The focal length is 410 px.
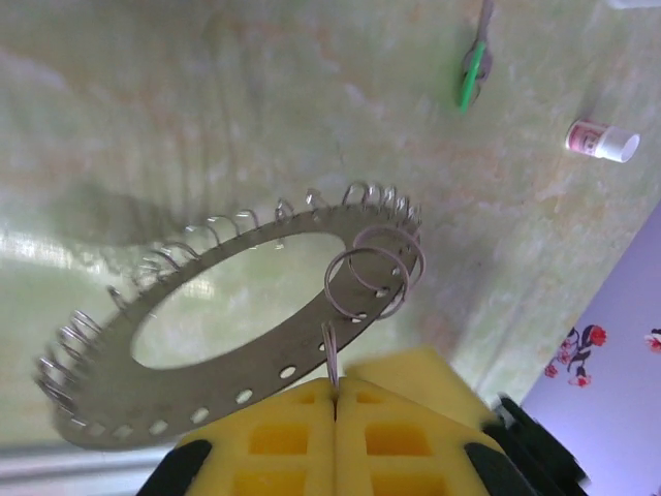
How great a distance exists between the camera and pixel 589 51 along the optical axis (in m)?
0.341

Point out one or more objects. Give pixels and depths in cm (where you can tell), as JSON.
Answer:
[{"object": "keyring", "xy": [197, 391]}, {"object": "green key", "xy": [472, 75], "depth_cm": 26.6}]

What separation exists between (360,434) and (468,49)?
0.275 metres

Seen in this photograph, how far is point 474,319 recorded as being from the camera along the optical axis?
1.452ft

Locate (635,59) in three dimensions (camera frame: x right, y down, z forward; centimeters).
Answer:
(29.2, -18.0, 38.5)

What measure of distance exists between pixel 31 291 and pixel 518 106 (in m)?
0.350

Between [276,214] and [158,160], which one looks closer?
[158,160]

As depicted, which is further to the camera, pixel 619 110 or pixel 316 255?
pixel 619 110

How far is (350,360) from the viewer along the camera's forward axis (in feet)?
1.154

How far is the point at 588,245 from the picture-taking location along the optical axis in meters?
0.522

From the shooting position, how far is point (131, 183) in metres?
0.195

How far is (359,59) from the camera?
230 mm

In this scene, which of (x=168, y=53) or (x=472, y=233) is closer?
(x=168, y=53)

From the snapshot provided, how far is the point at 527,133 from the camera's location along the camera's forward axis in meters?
0.346

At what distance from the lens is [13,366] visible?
202 millimetres

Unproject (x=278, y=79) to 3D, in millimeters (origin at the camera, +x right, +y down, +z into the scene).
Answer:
(-27, -88, 210)

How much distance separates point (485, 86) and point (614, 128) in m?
0.149

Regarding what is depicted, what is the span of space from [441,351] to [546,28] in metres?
0.309
